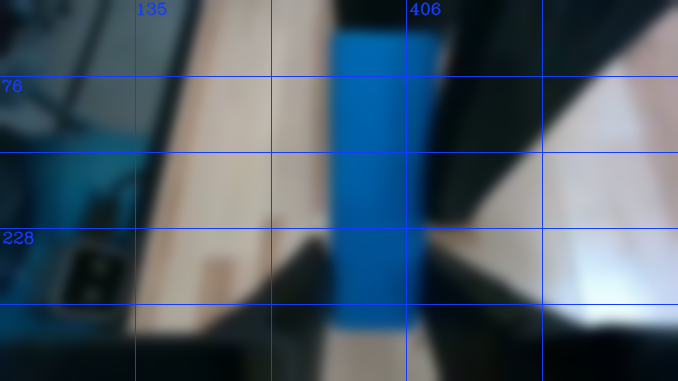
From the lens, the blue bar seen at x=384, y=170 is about 91 mm away.
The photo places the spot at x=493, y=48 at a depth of 63 mm.
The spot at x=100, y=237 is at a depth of 254 mm.
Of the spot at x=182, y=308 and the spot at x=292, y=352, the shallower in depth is the spot at x=292, y=352.
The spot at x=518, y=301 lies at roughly 67 mm from the camera.
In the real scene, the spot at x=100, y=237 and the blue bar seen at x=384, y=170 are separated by 241 mm, point to point.
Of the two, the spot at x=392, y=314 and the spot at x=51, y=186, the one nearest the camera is the spot at x=392, y=314.
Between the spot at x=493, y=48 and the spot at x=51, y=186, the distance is 750 mm.
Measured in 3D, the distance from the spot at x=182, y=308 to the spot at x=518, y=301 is 233 mm.
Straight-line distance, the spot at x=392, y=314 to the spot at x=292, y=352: 39 mm.
